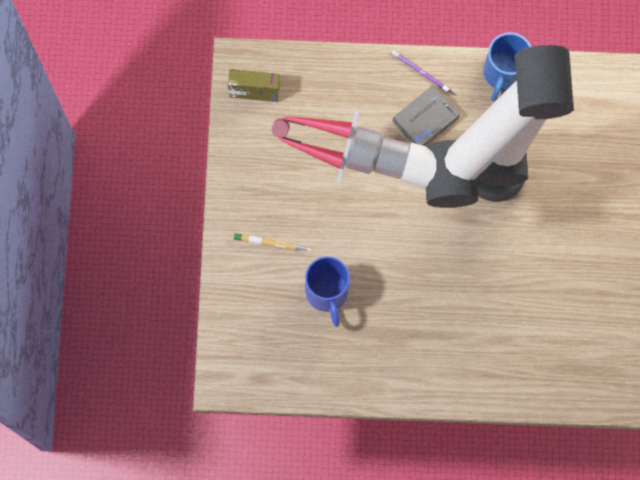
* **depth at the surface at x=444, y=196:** 251 cm
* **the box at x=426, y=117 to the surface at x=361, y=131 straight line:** 34 cm
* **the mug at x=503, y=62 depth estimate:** 290 cm
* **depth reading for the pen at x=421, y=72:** 289 cm
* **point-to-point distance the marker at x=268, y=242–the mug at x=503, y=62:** 51 cm
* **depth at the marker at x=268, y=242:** 282 cm
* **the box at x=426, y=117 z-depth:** 285 cm
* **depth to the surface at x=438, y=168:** 252 cm
